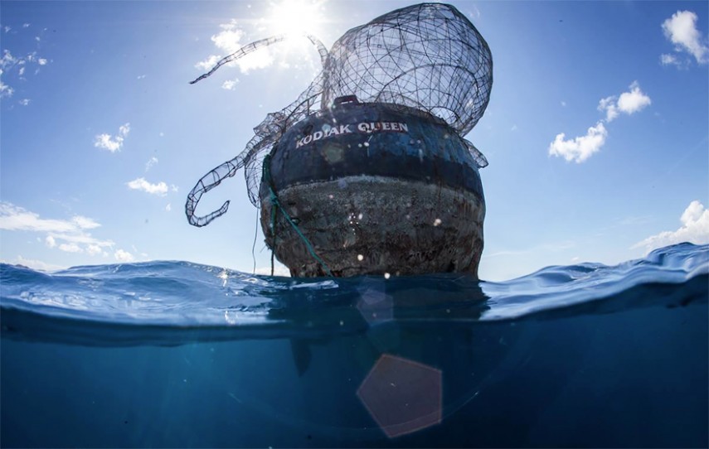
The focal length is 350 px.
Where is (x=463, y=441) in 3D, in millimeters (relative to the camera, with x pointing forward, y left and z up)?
(5676, -1753, -3499)

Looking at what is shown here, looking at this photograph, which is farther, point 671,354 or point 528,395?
point 671,354

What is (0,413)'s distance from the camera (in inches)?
277

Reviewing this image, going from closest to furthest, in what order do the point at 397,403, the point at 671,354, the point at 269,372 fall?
the point at 397,403, the point at 671,354, the point at 269,372

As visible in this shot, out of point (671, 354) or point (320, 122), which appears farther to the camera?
point (671, 354)

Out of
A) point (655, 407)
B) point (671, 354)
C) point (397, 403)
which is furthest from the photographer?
point (671, 354)

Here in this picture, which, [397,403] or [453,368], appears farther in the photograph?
[453,368]

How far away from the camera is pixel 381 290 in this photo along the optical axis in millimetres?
5871

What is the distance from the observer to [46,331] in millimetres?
6637

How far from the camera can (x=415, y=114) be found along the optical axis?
20.6ft

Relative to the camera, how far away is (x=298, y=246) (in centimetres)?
613

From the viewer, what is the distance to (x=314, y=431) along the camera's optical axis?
282 inches

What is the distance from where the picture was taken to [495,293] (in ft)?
23.0

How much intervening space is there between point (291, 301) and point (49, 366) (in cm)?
680

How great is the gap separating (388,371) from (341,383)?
391 cm

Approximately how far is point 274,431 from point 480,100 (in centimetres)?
815

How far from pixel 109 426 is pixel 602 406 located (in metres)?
12.2

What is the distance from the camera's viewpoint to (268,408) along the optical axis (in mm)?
8984

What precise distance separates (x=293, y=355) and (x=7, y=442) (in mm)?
5458

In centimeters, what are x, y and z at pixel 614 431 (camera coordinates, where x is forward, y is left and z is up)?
(618, -456, -363)

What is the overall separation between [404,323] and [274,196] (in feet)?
10.7

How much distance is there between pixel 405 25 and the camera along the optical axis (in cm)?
606

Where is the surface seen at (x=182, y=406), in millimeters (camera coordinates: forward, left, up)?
(10023, 4892, -5187)
